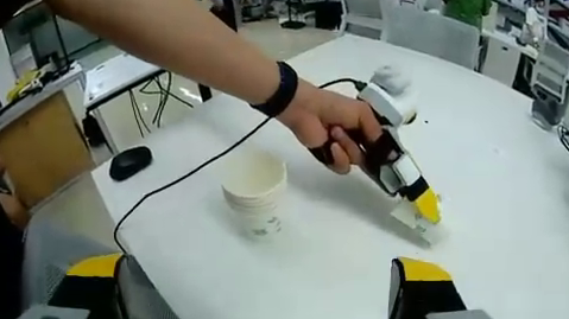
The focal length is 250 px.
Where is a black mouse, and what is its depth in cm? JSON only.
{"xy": [133, 160], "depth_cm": 45.6}
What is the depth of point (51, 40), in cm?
380.3
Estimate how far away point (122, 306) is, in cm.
6.9
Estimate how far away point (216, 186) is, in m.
0.410
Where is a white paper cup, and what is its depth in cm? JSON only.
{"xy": [254, 173], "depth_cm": 27.9}
